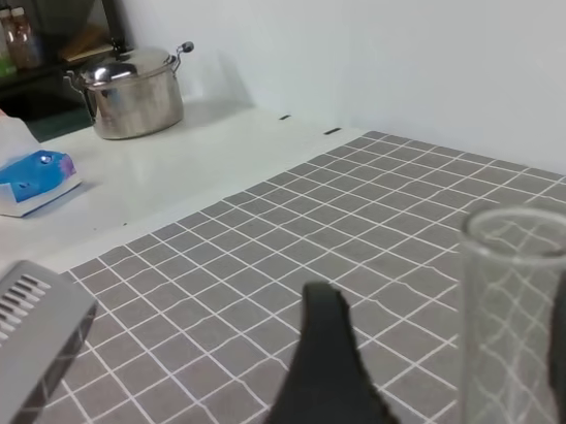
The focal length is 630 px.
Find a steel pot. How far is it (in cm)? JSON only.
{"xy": [130, 93], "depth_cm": 134.1}
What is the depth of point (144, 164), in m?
1.159
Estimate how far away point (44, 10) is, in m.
2.152
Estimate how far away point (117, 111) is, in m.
1.358
